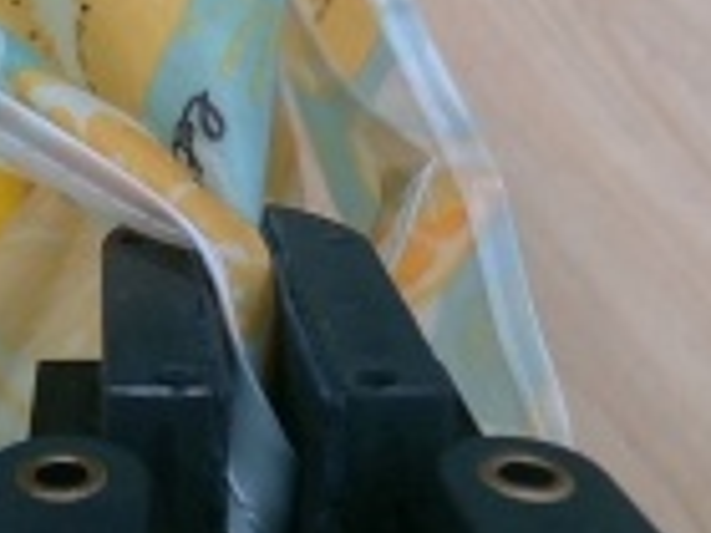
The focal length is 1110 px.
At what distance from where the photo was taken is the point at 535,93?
32.7 cm

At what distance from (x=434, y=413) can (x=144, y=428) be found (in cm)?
2.0

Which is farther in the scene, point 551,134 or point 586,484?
point 551,134

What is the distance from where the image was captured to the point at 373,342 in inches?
3.32

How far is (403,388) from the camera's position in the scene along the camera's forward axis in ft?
0.257

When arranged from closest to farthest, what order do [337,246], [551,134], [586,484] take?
[586,484], [337,246], [551,134]

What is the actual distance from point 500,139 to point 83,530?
0.859 ft

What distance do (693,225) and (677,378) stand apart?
0.049 metres

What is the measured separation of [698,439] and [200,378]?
210 mm

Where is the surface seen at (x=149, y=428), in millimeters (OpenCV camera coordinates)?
(-14, 11, 75)

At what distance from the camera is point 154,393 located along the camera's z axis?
0.247 feet

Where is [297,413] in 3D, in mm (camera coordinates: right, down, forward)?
(-5, 11, 84)

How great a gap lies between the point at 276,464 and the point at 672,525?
185mm

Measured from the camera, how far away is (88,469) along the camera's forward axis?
0.226ft

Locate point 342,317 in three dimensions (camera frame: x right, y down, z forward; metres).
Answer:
(-0.001, 0.004, 0.087)

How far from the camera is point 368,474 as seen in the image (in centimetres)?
7.8

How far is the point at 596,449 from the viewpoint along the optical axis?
260 mm

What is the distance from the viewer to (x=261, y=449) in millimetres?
86

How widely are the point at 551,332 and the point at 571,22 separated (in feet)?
0.381

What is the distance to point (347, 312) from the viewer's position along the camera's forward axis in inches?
3.47

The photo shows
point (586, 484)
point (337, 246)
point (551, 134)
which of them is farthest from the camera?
point (551, 134)

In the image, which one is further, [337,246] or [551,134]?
[551,134]
